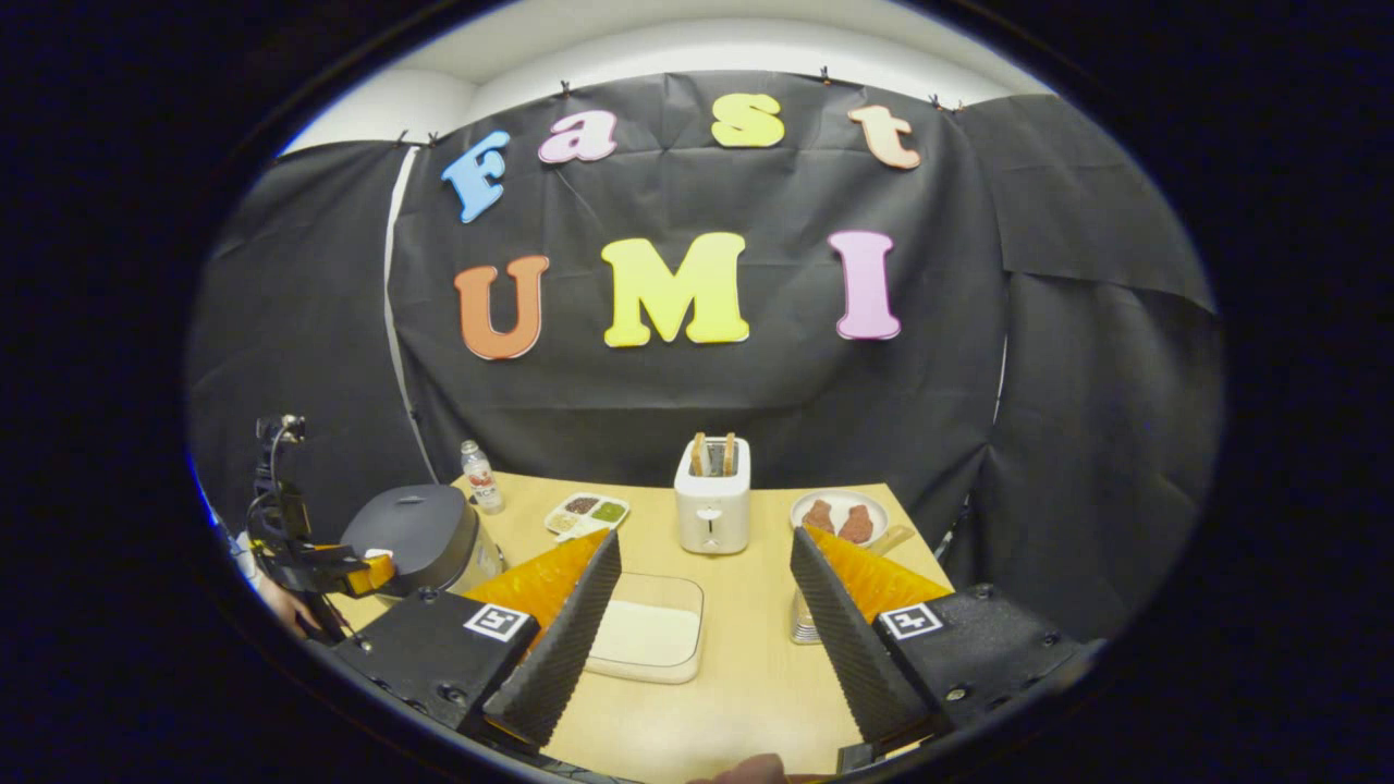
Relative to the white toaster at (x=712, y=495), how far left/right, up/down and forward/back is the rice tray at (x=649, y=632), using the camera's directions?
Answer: 9.0 cm left, 18.9 cm down and 15.9 cm back
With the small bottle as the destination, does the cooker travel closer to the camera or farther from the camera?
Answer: farther
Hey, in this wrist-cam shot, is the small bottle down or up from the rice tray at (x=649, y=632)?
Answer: up
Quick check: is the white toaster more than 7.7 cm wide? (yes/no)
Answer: yes
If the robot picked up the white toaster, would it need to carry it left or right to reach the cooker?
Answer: left
